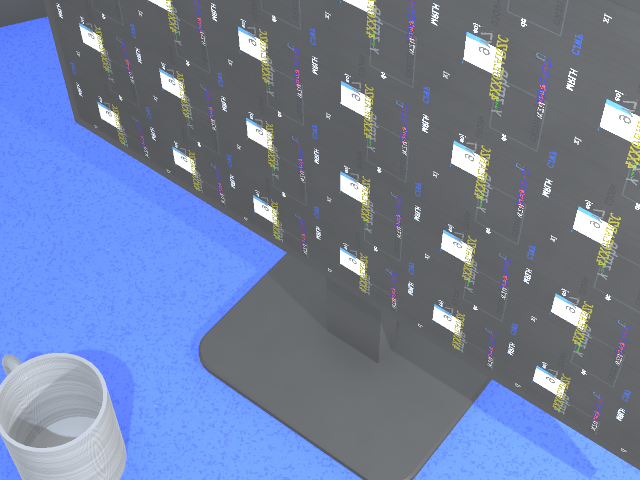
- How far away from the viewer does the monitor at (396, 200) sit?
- 29.7 in
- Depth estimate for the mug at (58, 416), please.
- 36.1 in
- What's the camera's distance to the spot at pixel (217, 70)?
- 31.1 in
